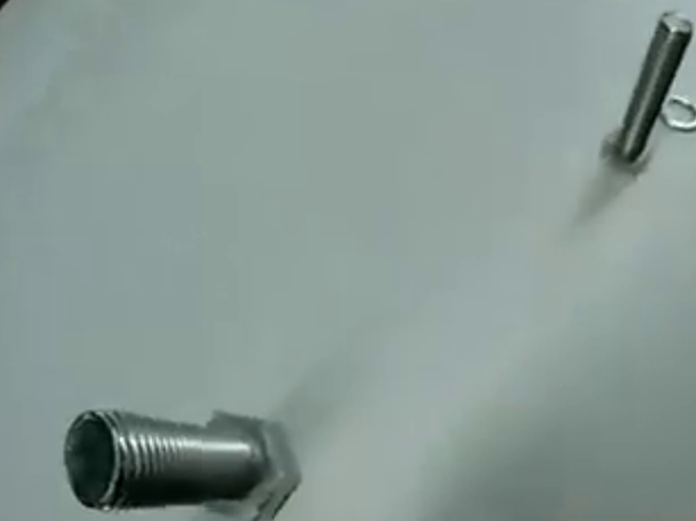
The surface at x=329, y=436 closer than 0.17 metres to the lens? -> yes
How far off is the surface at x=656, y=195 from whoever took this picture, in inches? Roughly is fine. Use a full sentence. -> The surface at x=656, y=195 has a depth from the camera of 5 inches.
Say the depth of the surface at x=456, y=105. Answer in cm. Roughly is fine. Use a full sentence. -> Measured from the camera, the surface at x=456, y=105 is 17 centimetres away.
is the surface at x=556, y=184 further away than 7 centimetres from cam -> yes
